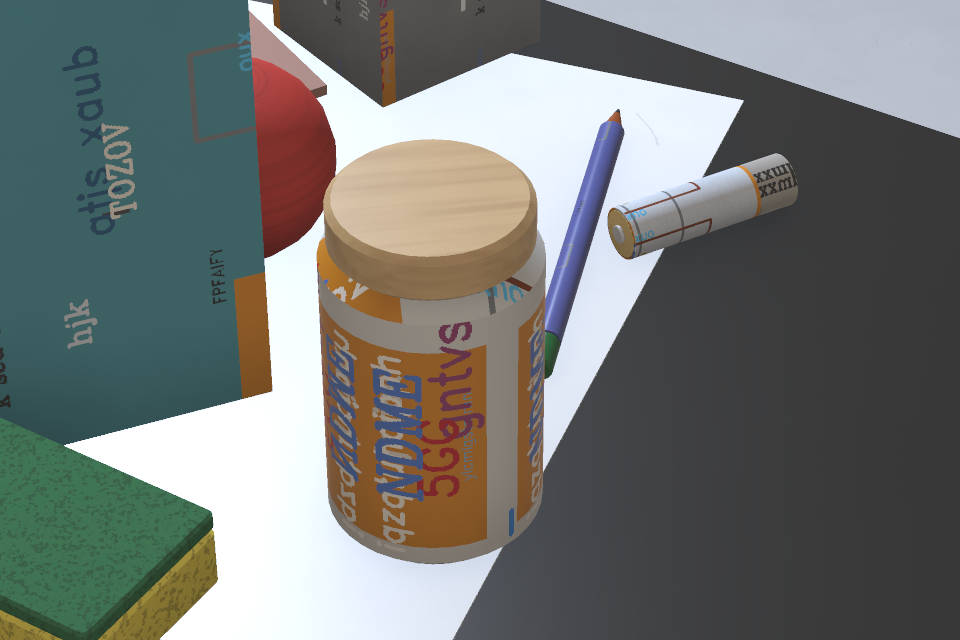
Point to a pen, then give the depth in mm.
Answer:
(580,236), 947 mm

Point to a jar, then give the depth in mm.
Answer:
(432, 350), 778 mm

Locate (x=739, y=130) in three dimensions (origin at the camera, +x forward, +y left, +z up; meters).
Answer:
(1.012, -0.092, 0.067)

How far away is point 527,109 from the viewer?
102.1 centimetres

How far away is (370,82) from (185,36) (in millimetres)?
220

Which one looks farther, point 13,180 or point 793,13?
point 793,13

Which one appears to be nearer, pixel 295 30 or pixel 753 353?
pixel 753 353

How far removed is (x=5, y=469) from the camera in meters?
0.83

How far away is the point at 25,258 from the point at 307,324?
12.3cm

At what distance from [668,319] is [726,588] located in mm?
127

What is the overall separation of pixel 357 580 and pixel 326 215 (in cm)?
11.6

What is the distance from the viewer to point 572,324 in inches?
36.38

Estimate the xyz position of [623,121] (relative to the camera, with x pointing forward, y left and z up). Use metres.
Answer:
(1.015, -0.051, 0.071)

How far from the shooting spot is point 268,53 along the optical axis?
104.3cm

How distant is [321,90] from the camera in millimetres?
1027

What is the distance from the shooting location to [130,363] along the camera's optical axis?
0.87 m

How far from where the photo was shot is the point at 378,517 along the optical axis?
32.35 inches

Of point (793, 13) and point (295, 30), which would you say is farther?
point (793, 13)

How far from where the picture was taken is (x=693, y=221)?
3.111 ft
